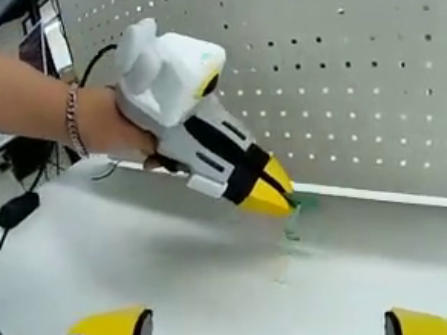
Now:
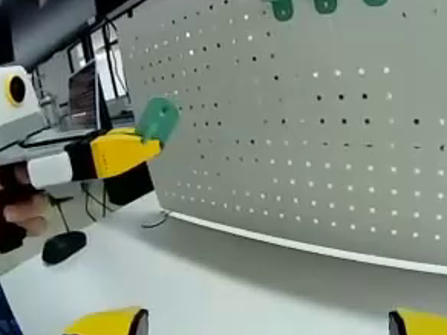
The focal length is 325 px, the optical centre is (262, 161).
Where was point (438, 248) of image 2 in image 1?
[384, 174]
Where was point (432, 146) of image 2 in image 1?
[366, 64]
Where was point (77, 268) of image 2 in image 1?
[33, 229]
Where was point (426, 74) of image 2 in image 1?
out of view
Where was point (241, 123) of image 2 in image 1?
hidden
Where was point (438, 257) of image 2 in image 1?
[386, 184]
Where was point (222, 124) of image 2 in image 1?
hidden
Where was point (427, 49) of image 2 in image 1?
out of view
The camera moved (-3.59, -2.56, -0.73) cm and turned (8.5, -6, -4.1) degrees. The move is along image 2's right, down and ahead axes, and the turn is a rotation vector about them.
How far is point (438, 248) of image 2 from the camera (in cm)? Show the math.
Match in image 1: (384, 174)
Lens distortion: too large to triangulate
Depth by eye ≈ 31.6 cm
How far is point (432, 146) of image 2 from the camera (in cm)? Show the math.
Match in image 1: (366, 64)
Lens distortion: too large to triangulate
Depth by eye ≈ 28.6 cm
